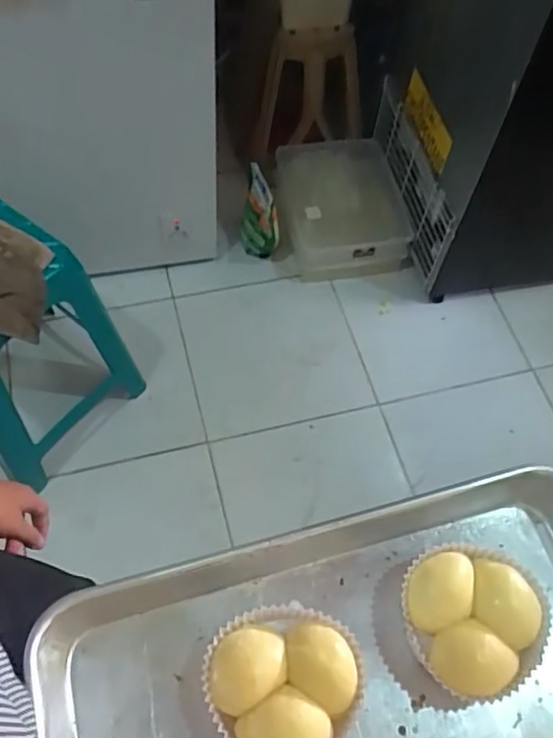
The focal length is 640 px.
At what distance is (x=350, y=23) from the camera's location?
4.699 feet

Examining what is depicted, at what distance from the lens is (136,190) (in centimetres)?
144.9

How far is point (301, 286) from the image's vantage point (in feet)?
5.253

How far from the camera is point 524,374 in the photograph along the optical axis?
144.6 centimetres

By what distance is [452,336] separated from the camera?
1.534 m

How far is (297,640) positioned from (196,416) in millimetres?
1098

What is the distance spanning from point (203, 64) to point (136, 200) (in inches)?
16.36

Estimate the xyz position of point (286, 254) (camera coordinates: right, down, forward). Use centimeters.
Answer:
(2.5, -28.3, 159.4)

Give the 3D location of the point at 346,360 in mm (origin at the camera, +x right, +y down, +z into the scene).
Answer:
(166, -20, 1529)

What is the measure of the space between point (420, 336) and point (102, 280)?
0.771m

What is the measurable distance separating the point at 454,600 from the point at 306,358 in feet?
3.668

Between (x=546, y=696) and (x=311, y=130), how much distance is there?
1.457 metres

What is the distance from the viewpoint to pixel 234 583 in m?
0.467

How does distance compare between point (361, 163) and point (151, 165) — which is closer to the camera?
point (151, 165)

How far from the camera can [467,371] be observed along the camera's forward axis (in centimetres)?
150.5

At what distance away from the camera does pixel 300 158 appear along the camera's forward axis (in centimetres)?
160.9

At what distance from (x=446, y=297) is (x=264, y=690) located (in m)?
1.269

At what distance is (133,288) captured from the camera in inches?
61.10

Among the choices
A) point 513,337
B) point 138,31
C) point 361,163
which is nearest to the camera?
point 138,31

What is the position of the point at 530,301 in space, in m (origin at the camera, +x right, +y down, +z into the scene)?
(0.602, -0.161, 1.521)

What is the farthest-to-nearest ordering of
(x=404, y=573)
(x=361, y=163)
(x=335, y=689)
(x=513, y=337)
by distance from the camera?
(x=361, y=163)
(x=513, y=337)
(x=404, y=573)
(x=335, y=689)

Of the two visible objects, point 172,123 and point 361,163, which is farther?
point 361,163

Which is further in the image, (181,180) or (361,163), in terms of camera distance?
(361,163)
